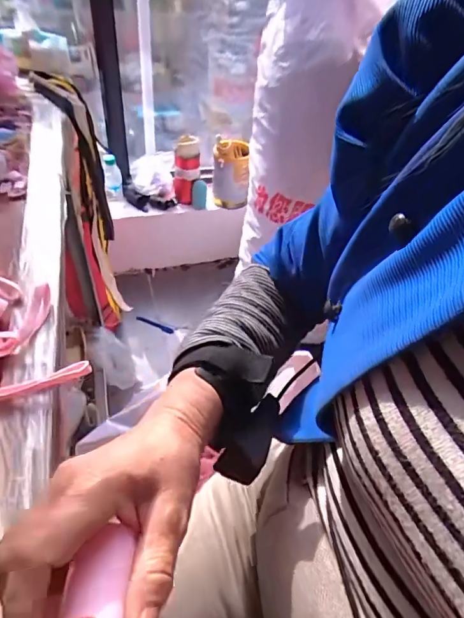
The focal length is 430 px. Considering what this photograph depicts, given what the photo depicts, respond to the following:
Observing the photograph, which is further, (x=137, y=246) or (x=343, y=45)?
(x=137, y=246)

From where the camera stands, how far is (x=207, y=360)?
28.5 centimetres

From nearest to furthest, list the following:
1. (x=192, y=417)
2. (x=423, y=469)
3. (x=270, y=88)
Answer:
1. (x=423, y=469)
2. (x=192, y=417)
3. (x=270, y=88)

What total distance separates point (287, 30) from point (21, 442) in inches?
38.04

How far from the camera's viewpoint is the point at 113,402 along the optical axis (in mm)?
1106

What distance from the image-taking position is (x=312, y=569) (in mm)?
264

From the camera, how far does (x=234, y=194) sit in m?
1.386

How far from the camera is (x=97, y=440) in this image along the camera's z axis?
2.360 feet

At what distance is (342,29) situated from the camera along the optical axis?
0.860 meters

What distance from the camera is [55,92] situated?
0.714 metres

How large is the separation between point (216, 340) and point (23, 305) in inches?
8.62

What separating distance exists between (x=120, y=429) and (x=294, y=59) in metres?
0.830

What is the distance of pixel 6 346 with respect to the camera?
1.171ft

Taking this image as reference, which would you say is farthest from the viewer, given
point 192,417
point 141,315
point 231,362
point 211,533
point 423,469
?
point 141,315

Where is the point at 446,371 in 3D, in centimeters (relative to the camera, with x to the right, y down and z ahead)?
(8.6, 2.5, 17.1)

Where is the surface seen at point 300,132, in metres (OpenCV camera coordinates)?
(0.150, -0.388, 0.939)

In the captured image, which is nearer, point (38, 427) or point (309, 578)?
point (309, 578)

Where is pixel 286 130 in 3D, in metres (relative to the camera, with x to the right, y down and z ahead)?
(0.119, -0.391, 0.936)

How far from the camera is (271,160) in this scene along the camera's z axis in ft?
3.187

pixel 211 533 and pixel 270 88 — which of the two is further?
pixel 270 88

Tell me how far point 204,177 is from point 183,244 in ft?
0.804

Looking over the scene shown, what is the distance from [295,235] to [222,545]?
0.871ft

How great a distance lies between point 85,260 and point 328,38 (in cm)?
70.6
